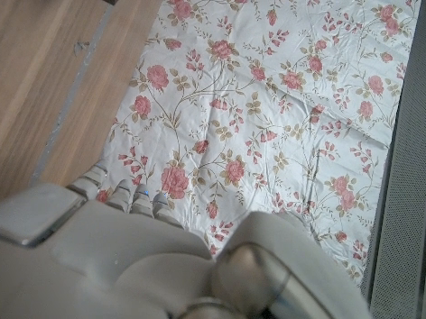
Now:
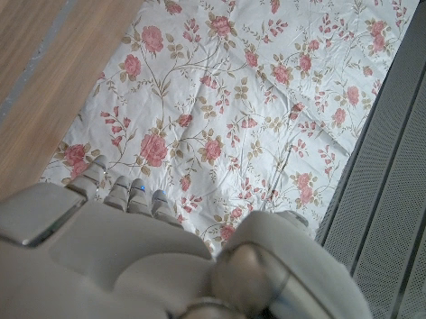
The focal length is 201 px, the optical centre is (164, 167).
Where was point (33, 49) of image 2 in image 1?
[53, 123]
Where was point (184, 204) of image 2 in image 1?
[214, 232]
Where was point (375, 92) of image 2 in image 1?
[400, 76]
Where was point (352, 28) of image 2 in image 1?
[358, 19]
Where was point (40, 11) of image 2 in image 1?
[55, 90]
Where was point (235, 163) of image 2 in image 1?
[261, 180]
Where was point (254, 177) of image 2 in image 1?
[285, 191]
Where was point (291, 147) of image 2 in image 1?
[319, 151]
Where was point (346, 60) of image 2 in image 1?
[359, 52]
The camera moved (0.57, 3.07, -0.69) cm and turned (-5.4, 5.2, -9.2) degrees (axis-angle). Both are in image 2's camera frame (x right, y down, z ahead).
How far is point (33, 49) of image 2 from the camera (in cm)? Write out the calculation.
In image 1: (53, 123)
Lens distortion: small, but non-square pixels can throw off triangulation
Depth ≈ 22.2 cm
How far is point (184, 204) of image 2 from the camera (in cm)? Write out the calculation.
In image 1: (214, 232)
Lens distortion: small, but non-square pixels can throw off triangulation
Depth ≈ 58.5 cm
